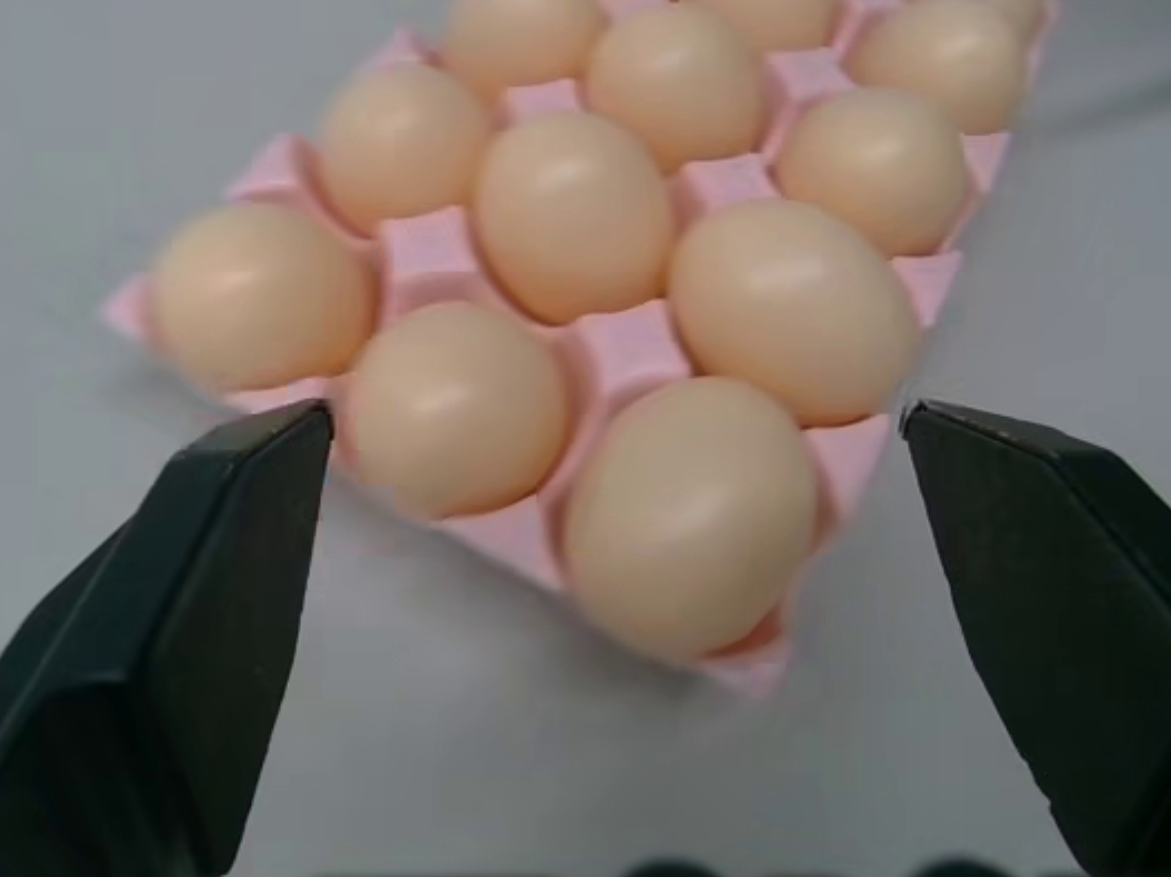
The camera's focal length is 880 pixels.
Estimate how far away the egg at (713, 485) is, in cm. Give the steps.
Actual size ≈ 4.4 cm
Opposite edges: (614, 635), (769, 401)
Size in the image = √((769 - 614)² + (635 - 401)²) = 281 px
Distance = focal length × actual size / size in the image = 880 × 4.4 / 281 = 13.8 cm
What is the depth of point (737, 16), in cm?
21.0
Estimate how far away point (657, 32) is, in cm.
18.4
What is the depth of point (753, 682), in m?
0.133
